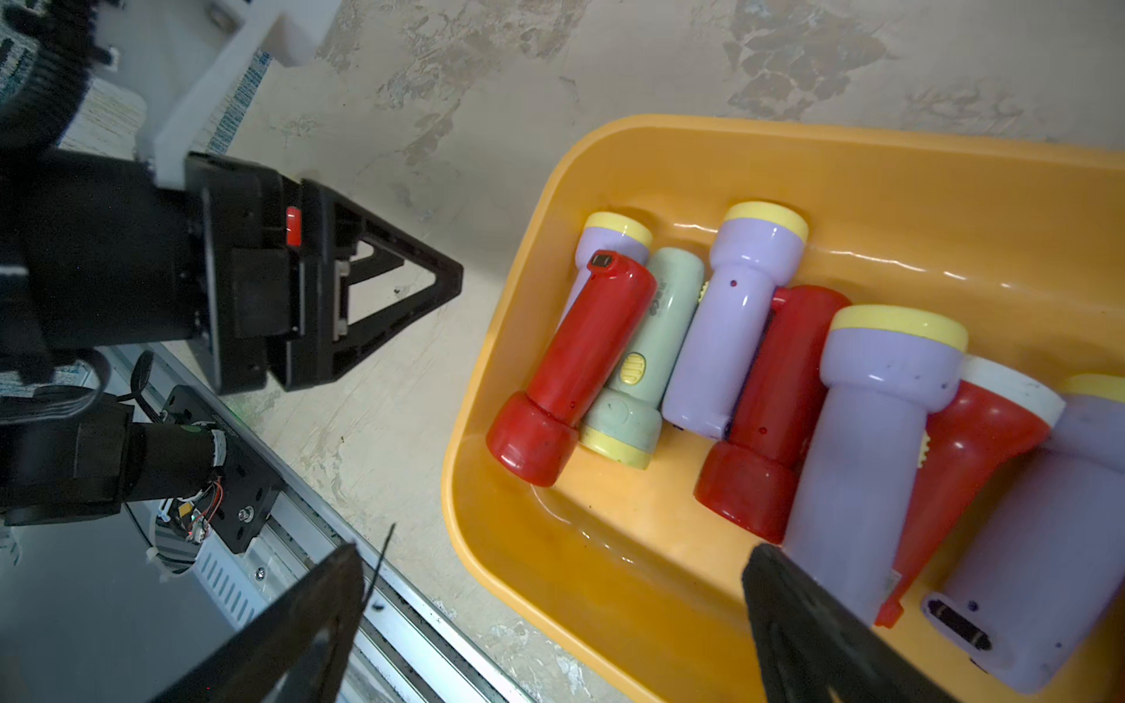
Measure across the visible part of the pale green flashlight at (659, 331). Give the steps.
Real span ≈ 12.0 cm
Endpoints: (609, 458), (691, 253)
Span in the image = √((691 − 609)² + (458 − 253)²) = 221 px
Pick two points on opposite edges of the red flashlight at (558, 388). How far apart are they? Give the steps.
Real span ≈ 12.7 cm
Endpoints: (513, 472), (629, 258)
Span in the image = √((629 − 513)² + (472 − 258)²) = 243 px
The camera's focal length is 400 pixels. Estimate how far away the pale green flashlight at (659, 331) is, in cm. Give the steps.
Distance from the camera = focal length × real span / span in the image = 400 × 12.0 / 221 = 21.7 cm
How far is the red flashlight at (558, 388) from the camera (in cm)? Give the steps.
Distance from the camera = focal length × real span / span in the image = 400 × 12.7 / 243 = 20.9 cm
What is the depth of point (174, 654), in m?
0.361
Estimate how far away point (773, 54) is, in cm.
27.6
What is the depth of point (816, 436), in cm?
18.1
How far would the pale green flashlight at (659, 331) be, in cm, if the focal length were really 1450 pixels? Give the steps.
Distance from the camera = focal length × real span / span in the image = 1450 × 12.0 / 221 = 78.7 cm
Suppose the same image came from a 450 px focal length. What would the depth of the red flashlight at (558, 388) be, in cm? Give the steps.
Distance from the camera = focal length × real span / span in the image = 450 × 12.7 / 243 = 23.5 cm
